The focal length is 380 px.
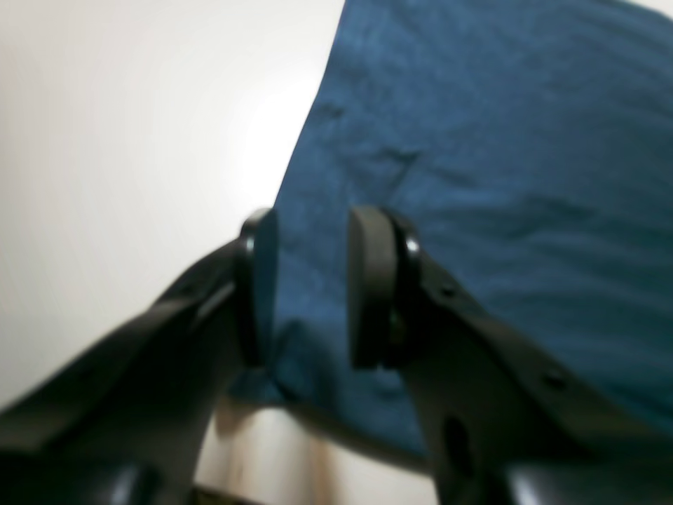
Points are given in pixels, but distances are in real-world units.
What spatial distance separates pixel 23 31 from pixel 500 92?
0.306 metres

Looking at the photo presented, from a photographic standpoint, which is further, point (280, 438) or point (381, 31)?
point (381, 31)

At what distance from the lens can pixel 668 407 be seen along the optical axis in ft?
0.595

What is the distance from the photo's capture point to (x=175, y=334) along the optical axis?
0.069 meters

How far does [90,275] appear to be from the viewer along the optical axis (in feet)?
0.610

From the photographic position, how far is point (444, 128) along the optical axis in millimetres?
227

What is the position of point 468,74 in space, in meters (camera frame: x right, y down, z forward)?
(0.082, -0.111, 0.243)

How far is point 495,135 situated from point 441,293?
18.0 cm

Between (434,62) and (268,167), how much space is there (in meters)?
0.126

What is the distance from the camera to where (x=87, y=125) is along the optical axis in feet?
0.700

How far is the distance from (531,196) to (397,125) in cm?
8.5

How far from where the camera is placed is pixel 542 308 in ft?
0.641

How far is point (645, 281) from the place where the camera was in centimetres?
20.4

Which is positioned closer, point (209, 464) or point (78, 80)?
point (209, 464)

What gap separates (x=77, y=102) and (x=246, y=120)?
0.101 meters

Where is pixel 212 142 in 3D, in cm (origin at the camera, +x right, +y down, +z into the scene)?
(-7.1, -6.3, 21.6)

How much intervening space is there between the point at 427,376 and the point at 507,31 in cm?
26.0

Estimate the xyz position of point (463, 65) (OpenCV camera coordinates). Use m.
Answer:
(0.080, -0.118, 0.245)

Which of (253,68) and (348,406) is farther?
(253,68)

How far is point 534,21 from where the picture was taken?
10.26 inches

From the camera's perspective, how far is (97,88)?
0.728ft
